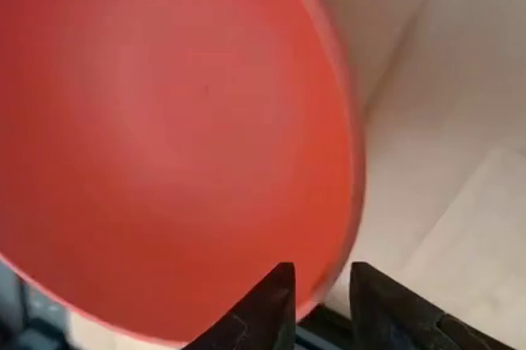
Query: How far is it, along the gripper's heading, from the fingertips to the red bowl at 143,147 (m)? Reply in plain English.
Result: The red bowl at 143,147 lies ahead of the gripper tips, along the gripper axis, by 0.083 metres.
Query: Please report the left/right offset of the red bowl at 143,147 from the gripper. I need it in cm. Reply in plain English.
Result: The horizontal offset in the image from the tool tip to the red bowl at 143,147 is 7.9 centimetres left.
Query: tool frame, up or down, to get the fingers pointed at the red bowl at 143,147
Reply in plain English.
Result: In gripper coordinates, the vertical direction toward the red bowl at 143,147 is up.
